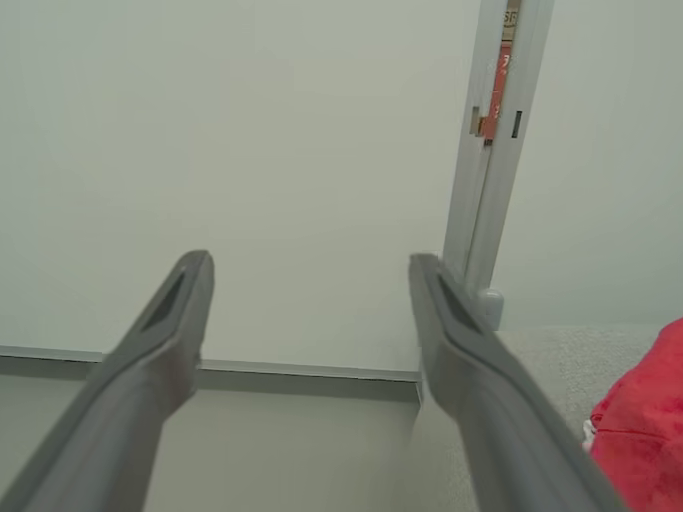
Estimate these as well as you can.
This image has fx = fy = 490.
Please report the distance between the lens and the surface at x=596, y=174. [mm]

679

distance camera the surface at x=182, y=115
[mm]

626

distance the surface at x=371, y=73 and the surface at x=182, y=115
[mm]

253

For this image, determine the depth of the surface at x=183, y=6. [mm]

569

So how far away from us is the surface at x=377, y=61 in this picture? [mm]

607

